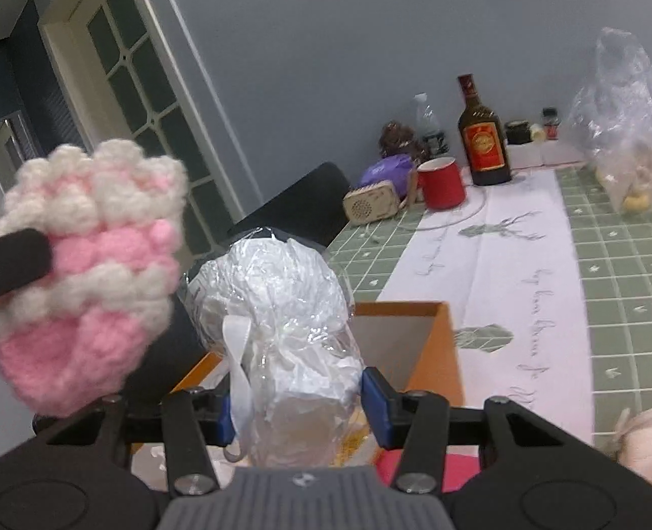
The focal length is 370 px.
| camera range to the spot at (7, 182) | 1867 mm |
| relative depth the spot at (387, 350) wrt the spot at (409, 506) | 302 mm |
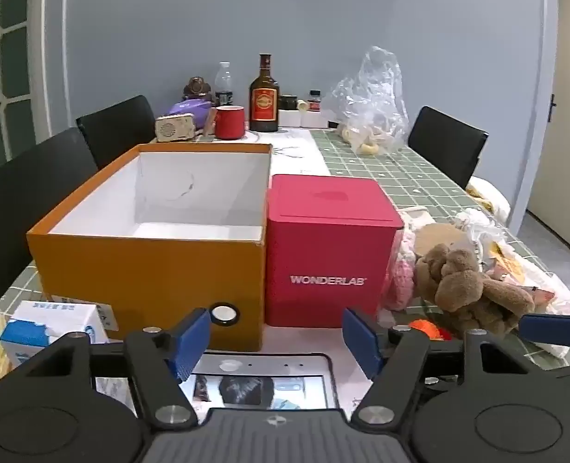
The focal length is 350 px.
| camera range to the spot at (339, 397) | 261 mm |
| relative depth the spot at (366, 125) wrt the spot at (243, 349) | 559 mm |
